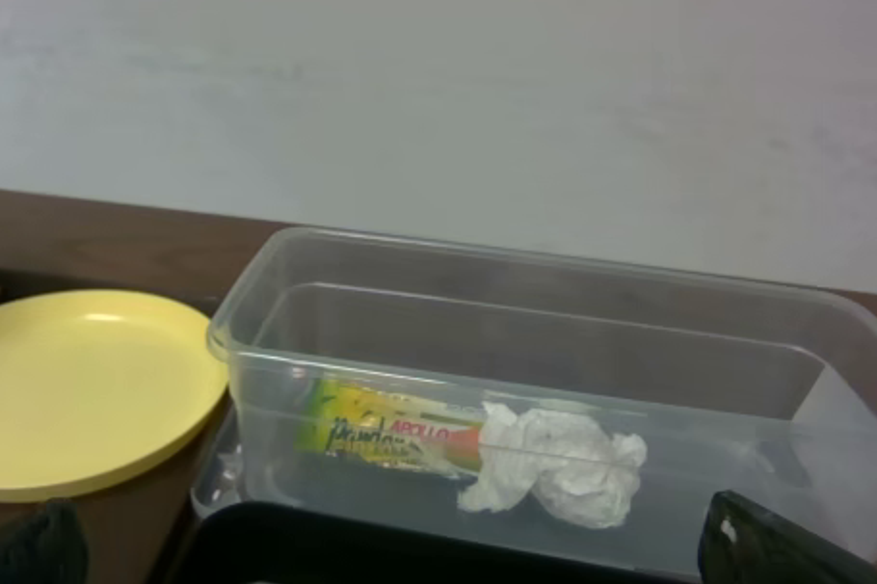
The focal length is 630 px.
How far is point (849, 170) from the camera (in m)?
0.544
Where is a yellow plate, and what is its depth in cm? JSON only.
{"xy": [58, 392], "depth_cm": 36.5}
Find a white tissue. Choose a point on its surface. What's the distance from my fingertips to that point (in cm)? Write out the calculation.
Where the fingertips would meet: pixel (378, 552), depth ≈ 9.5 cm
White tissue: pixel (550, 453), depth ≈ 25.8 cm
Ahead = object depth - fingertip depth = 25.8 - 9.5 = 16.3 cm
Right of the fingertips ≈ 7.1 cm
Down from the fingertips ≈ 1.9 cm
Total distance = √(ahead² + right² + down²) = √(16.3² + 7.1² + 1.9²) = 17.9 cm
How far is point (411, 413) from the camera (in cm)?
25.9
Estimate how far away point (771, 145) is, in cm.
54.1
